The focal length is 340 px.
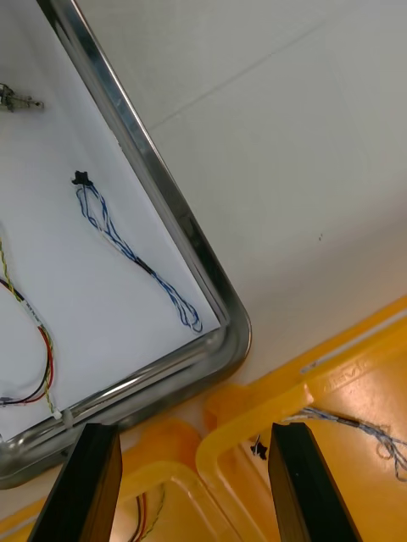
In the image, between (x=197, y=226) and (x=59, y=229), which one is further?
(x=59, y=229)

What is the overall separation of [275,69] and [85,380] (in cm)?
28.9

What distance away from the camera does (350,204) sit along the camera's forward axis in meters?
0.265

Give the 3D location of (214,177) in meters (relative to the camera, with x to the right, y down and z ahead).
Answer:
(0.014, -0.073, 0.261)

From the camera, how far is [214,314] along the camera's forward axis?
0.272 meters

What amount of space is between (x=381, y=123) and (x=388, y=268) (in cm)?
11.4

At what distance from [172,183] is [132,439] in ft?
0.714

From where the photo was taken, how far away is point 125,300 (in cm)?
27.0

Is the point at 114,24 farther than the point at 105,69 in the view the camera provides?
Yes

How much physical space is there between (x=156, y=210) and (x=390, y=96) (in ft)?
0.656

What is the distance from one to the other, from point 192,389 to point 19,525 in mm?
179

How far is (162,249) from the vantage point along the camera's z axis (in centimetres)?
26.6

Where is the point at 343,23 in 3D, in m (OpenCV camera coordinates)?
(0.110, -0.185, 0.247)

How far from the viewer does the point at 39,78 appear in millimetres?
247

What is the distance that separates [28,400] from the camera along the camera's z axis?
281 millimetres

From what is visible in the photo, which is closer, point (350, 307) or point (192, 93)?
point (192, 93)

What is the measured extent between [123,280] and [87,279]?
28 millimetres

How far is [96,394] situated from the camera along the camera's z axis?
28.0 centimetres

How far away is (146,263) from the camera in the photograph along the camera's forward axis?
26.7 cm

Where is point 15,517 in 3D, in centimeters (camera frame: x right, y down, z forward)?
(-15.7, 21.5, 28.8)

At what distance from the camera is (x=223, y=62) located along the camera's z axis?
24.9 centimetres
